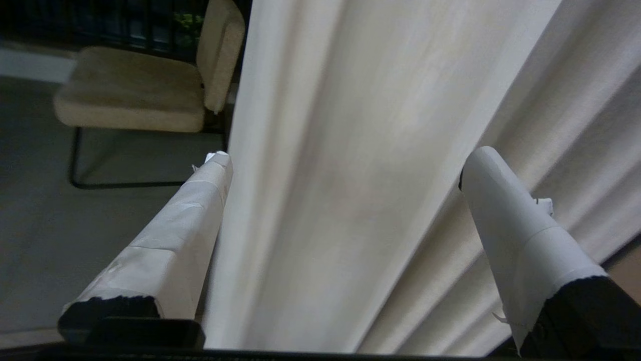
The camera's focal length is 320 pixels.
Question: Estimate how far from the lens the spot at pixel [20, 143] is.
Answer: 146.2 cm.

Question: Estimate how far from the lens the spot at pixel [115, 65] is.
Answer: 148.1 cm.

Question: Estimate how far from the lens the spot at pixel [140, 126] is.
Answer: 127.7 cm.

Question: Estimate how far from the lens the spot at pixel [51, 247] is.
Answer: 116.5 cm.

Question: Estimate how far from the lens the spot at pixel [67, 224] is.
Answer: 124.6 cm.

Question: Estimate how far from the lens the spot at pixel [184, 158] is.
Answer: 169.5 cm.

